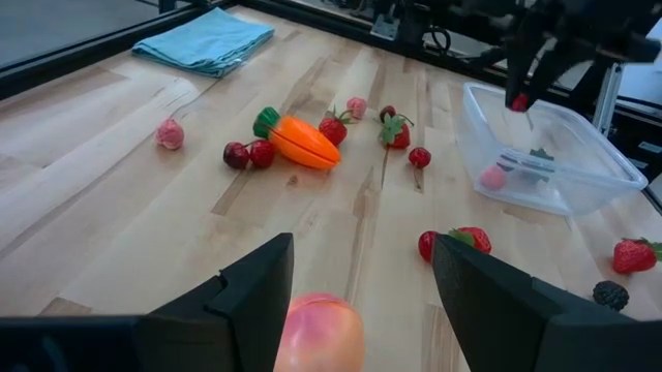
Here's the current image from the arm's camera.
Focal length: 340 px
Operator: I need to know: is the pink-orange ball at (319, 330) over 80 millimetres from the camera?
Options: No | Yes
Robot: Yes
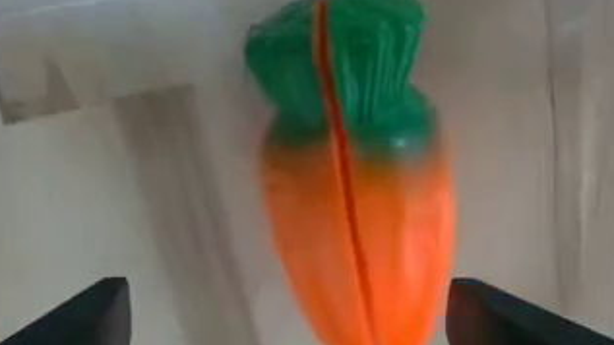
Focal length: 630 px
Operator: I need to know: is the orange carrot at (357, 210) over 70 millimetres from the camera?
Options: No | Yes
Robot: Yes
